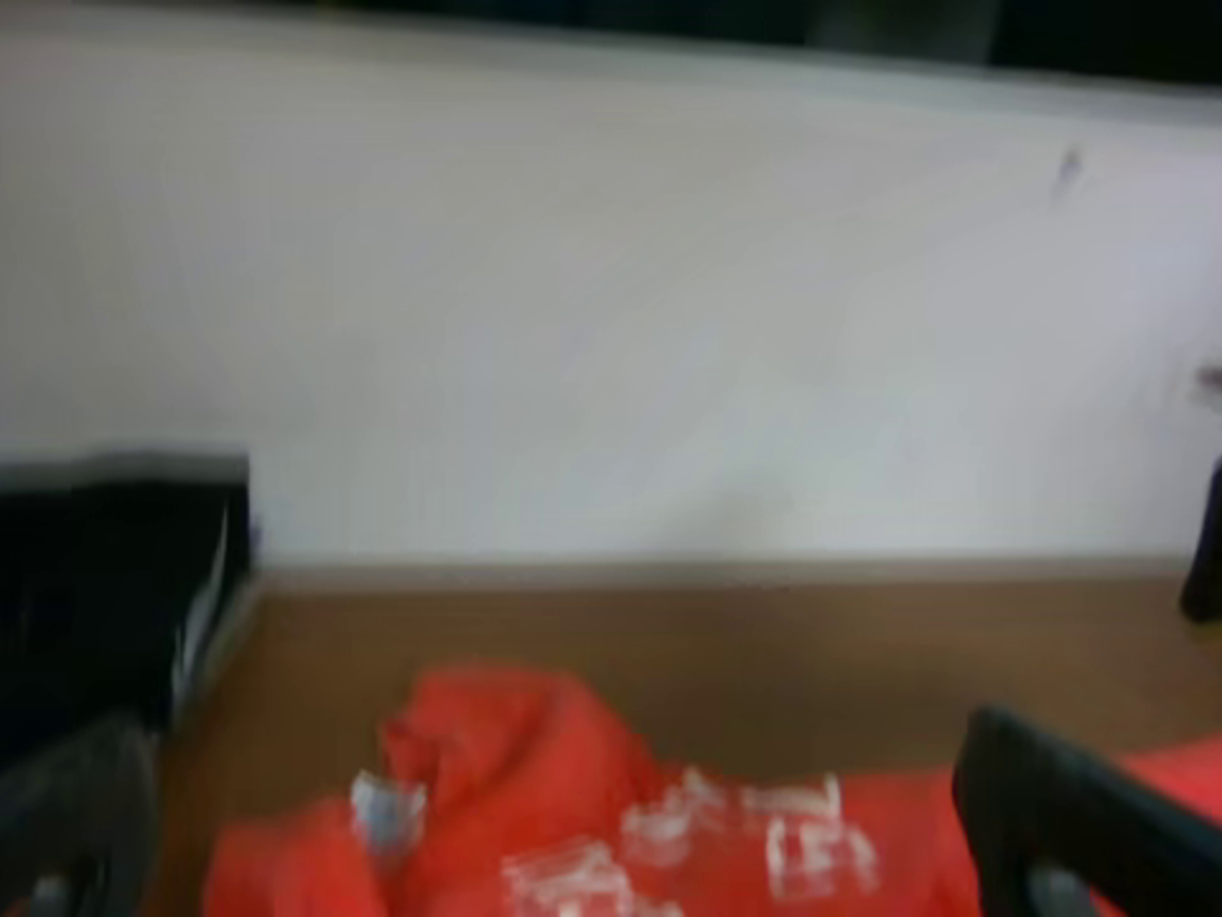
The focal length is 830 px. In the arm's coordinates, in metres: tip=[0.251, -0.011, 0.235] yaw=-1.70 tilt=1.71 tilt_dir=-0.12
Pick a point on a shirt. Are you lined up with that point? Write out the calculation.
Shirt: at (487, 750)
Where the gripper would land if lowered straight down: below the picture
Offset right in the picture ≈ -0.024 m
Offset up in the picture ≈ 0.301 m
Picture right, in the arm's axes = (cos(yaw), sin(yaw)) = (cos(-1.70), sin(-1.70)) = (-0.129, -0.992)
Picture up, in the arm's axes = (-sin(yaw), cos(yaw)) = (0.992, -0.129)
Move = offset right * picture right + offset up * picture up = -0.024 * (-0.129, -0.992) + 0.301 * (0.992, -0.129) = (0.302, -0.015) m
New position = tip + move = (0.251, -0.011) + (0.302, -0.015) = (0.553, -0.026) m
Length of the move = sqrt(0.302^2 + (-0.015)^2) = 0.302 m
Lined up (within 0.02 m)? 0.302 >= 0.02, so no
